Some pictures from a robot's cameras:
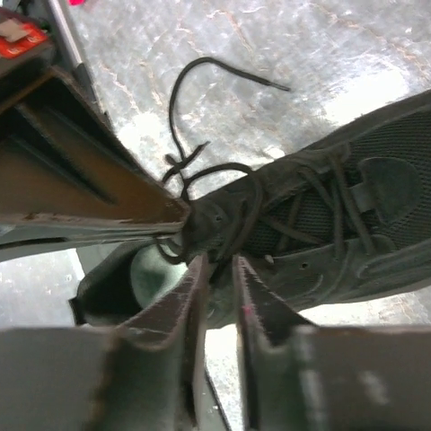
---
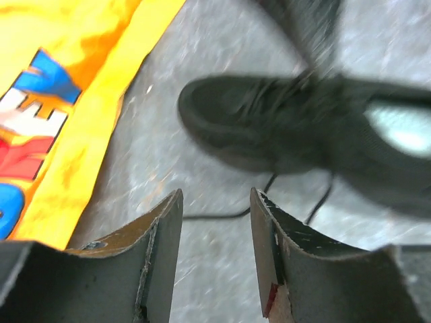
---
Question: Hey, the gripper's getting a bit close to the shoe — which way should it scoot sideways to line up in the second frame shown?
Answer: right

